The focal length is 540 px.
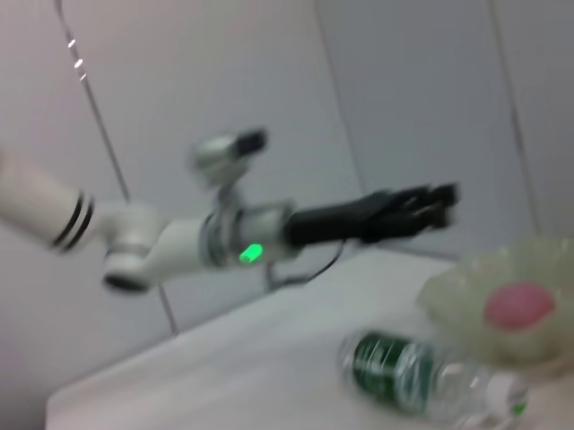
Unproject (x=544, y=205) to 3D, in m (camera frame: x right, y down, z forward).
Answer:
(0.292, -0.012, 0.636)

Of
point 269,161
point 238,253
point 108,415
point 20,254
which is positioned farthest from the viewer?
point 269,161

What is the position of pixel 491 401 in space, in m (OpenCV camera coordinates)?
(0.148, 0.139, 0.409)

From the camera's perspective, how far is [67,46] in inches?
31.79

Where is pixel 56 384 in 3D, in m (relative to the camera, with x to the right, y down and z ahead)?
(-0.349, 0.250, 0.811)

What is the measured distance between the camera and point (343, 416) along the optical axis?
510mm

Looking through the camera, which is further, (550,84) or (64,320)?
(64,320)

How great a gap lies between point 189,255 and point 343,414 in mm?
214

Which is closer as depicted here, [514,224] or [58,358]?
[514,224]

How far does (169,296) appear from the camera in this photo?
34.64 inches

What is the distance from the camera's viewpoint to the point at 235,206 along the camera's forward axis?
1.757ft

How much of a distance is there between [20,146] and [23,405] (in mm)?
376

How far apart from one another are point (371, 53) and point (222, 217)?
17.35 inches

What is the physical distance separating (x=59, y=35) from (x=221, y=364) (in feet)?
1.743

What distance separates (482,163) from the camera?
70.6 cm

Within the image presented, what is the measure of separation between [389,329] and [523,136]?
27.4 centimetres

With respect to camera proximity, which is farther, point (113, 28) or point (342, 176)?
point (342, 176)

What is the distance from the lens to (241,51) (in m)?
0.907

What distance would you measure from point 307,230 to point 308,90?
1.692 ft

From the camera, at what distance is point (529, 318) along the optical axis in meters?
0.485

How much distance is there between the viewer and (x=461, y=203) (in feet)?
2.530

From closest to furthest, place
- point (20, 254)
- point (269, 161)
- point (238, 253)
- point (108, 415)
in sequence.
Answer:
point (238, 253)
point (108, 415)
point (20, 254)
point (269, 161)

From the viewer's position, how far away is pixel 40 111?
0.791 meters
